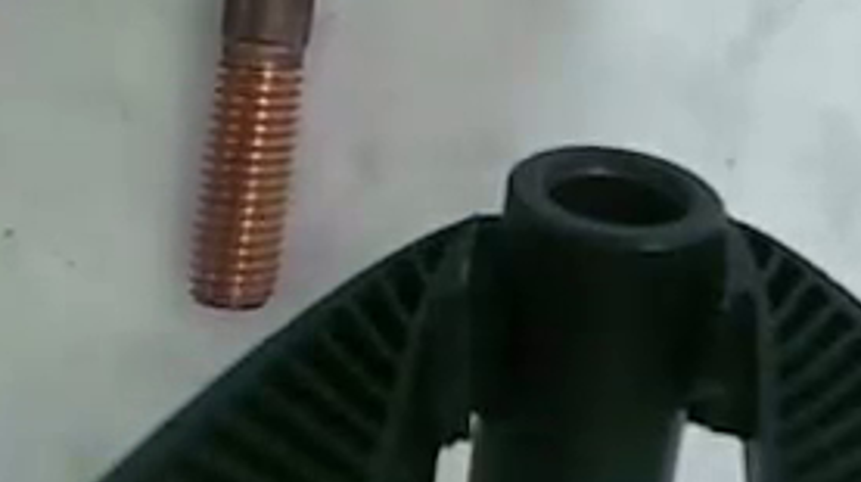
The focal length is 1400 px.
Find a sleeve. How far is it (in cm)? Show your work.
Position in the image: (592, 408)
Edge pixels: (475, 338), (692, 405)
Size in the image = sqrt((692 - 475)**2 + (405 - 338)**2) = 227 px
True size ~ 2.0 cm
Distance = focal length * true size / size in the image = 1400 * 2.0 / 227 = 12.3 cm
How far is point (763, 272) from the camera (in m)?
0.122
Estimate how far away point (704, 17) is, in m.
0.159
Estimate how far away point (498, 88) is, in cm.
15.8
